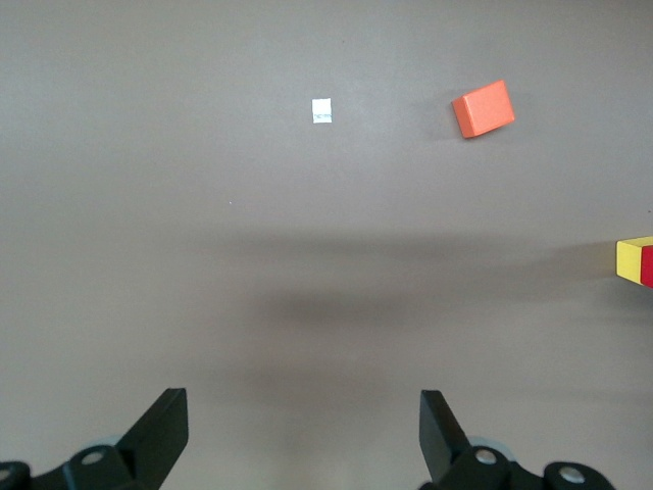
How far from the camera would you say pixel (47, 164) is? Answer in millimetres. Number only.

539

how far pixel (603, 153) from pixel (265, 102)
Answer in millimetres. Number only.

445

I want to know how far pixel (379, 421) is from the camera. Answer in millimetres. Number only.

606

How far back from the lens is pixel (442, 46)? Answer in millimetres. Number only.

490

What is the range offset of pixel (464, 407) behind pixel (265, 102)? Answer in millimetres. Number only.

83

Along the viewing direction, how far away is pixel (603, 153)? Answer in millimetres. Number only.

510

